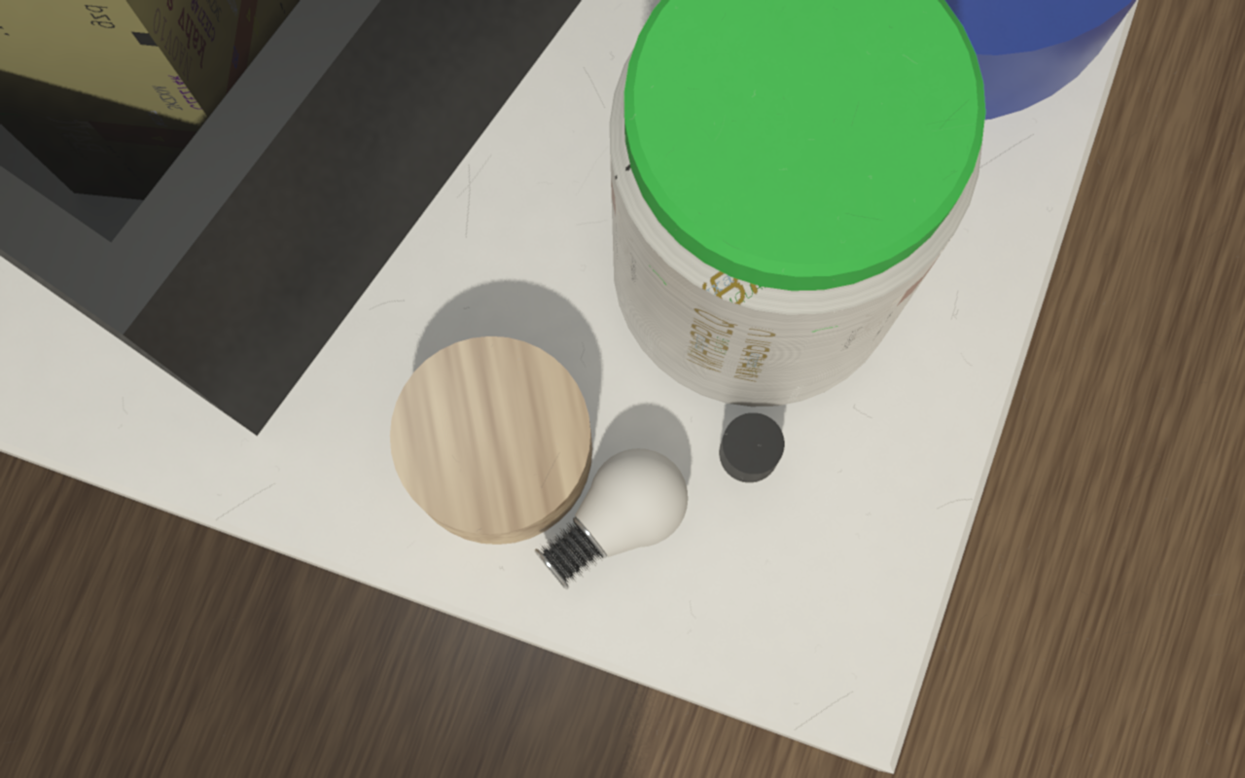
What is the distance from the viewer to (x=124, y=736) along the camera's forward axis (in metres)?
1.296

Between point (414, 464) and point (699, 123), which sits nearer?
point (699, 123)

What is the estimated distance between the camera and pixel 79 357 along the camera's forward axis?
44.6cm

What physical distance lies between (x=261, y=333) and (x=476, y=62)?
0.292ft

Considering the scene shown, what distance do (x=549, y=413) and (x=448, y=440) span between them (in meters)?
0.026

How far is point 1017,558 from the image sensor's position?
1322 millimetres

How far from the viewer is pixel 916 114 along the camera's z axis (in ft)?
1.061

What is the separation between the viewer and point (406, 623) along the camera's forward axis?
1313mm

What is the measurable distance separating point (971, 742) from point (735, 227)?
1055 mm

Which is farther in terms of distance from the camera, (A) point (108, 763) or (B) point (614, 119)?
(A) point (108, 763)

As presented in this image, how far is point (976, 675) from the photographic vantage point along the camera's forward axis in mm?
1303

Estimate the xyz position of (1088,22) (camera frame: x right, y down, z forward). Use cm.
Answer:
(11.9, -9.3, 41.3)

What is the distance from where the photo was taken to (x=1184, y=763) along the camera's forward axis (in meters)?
1.289

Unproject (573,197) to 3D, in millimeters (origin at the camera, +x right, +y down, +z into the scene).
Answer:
(-14, -54, 454)

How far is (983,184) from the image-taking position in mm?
455

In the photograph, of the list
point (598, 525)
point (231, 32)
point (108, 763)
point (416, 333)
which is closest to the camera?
point (231, 32)

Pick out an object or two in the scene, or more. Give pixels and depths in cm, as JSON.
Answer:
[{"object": "cap", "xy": [751, 447], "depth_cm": 42.4}, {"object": "bulb", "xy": [621, 512], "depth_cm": 41.3}]

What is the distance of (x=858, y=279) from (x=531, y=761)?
3.353 ft
